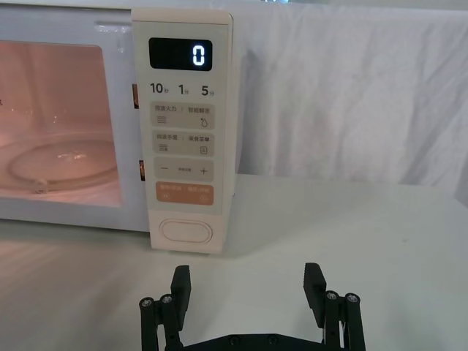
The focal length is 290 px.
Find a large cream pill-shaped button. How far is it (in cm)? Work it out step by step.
Location: (185, 231)
Opposite edges: (158, 229), (212, 233)
Size in the image = sqrt((212 - 158)**2 + (233 - 229)**2) = 54 px
Real size ~ 5.8 cm
Depth = focal length * real size / size in the image = 290 * 5.8 / 54 = 31.1 cm
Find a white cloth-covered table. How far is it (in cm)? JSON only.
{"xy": [351, 240], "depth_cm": 37.8}
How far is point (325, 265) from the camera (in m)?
0.332
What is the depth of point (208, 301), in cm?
27.8
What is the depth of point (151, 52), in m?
0.235
